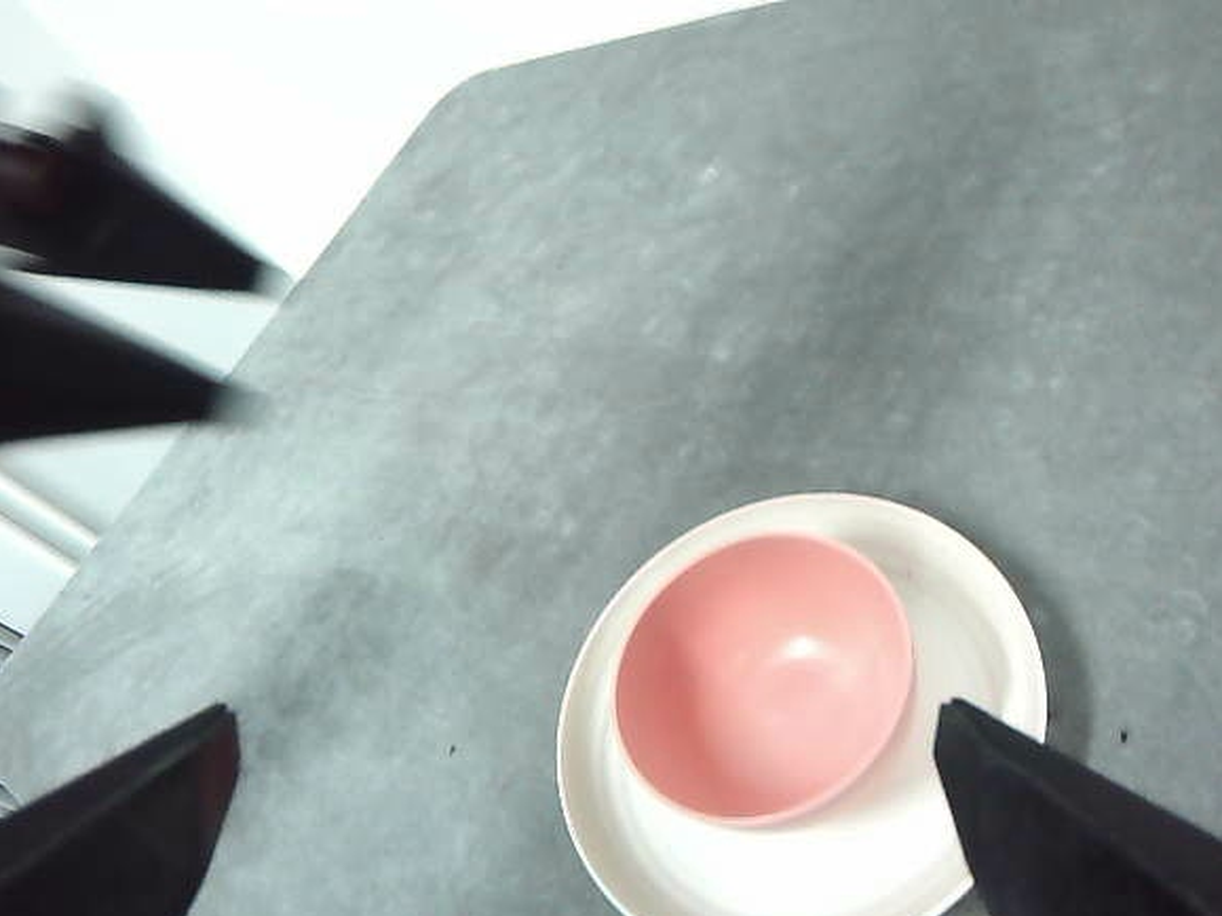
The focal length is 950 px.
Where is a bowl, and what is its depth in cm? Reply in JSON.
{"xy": [765, 676], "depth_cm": 41.4}
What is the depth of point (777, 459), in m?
0.491
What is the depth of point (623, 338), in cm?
61.5
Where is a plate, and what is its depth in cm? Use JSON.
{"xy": [826, 887], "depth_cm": 35.4}
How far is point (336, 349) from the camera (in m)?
0.804
